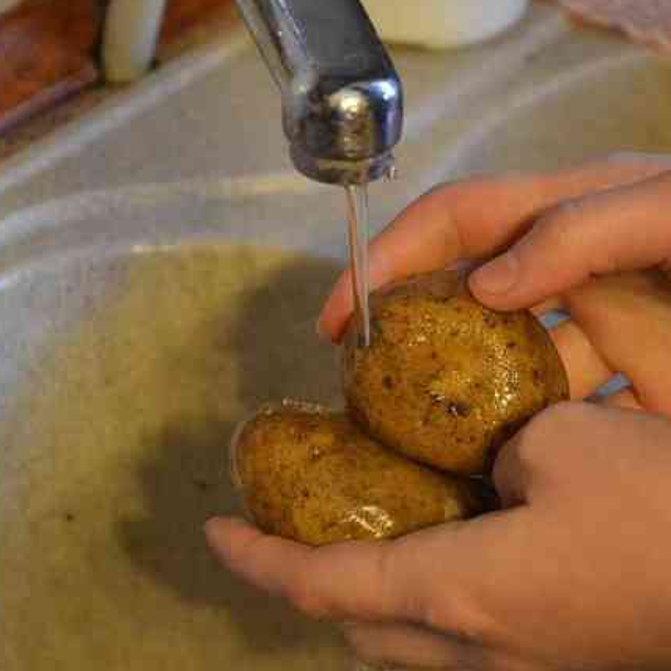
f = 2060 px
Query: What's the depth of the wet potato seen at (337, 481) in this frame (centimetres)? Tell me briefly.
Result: The wet potato seen at (337, 481) sits 57.4 cm from the camera.
